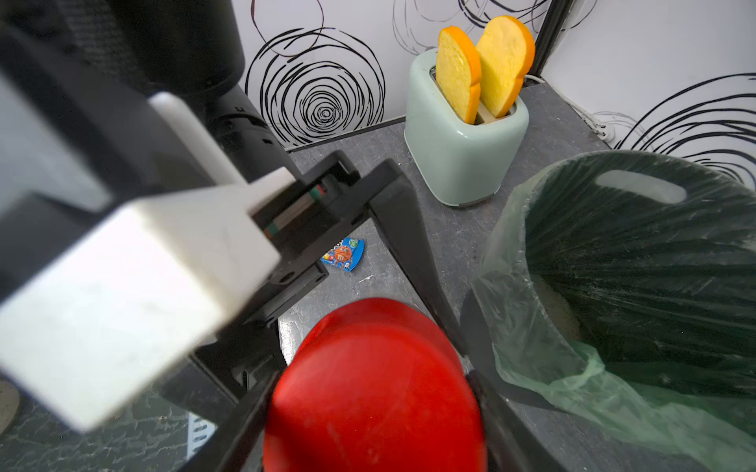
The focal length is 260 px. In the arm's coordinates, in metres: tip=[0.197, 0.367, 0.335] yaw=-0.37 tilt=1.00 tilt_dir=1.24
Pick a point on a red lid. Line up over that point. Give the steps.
Red lid: at (374, 405)
Where the gripper would land: (372, 385)
Error right in the image ≈ 0.002 m
Error up in the image ≈ -0.006 m
Image right, in the arm's axes = (cos(yaw), sin(yaw)) = (cos(-0.37), sin(-0.37)) = (0.932, -0.362)
Image up, in the arm's axes = (-sin(yaw), cos(yaw)) = (0.362, 0.932)
Move = error right × image right + error up × image up = 0.002 × (0.932, -0.362) + (-0.006) × (0.362, 0.932) = (0.000, -0.006) m
Goal = tip + move = (0.197, 0.367) + (0.000, -0.006) = (0.197, 0.361) m
Length of the move = √(0.000² + (-0.006)²) = 0.006 m
Lined up already (within 0.02 m)? 0.006 < 0.02, so yes
